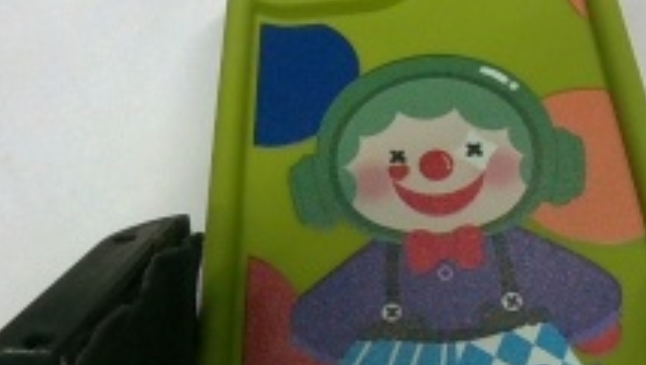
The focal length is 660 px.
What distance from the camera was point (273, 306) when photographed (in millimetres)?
91

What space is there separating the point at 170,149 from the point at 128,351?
115 millimetres

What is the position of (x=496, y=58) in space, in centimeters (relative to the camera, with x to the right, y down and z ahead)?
(2.8, -2.0, 10.6)

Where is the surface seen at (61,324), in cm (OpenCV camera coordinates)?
(-2.6, 1.4, 6.8)

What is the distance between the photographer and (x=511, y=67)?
0.105 metres

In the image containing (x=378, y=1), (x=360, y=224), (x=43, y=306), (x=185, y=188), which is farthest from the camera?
(x=185, y=188)

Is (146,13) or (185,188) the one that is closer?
(185,188)

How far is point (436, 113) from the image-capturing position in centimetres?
10.2

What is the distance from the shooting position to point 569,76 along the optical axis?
0.103 meters

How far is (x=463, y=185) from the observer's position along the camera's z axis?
0.095 meters

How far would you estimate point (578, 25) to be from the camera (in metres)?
0.109

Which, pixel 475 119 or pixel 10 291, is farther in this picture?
pixel 10 291

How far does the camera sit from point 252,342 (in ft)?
0.291

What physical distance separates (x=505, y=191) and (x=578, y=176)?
1.1 cm

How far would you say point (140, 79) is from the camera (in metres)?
0.196

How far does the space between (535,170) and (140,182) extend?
0.118 metres

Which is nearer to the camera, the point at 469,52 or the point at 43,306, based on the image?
the point at 43,306

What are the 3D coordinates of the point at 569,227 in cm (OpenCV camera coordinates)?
(3.5, 0.6, 9.0)

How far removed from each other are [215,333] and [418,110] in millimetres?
45

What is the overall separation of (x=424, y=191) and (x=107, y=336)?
1.89 inches

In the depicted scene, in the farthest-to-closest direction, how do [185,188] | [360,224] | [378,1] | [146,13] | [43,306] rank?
1. [146,13]
2. [185,188]
3. [378,1]
4. [360,224]
5. [43,306]

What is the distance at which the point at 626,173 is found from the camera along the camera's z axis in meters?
0.093

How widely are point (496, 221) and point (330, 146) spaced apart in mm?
28
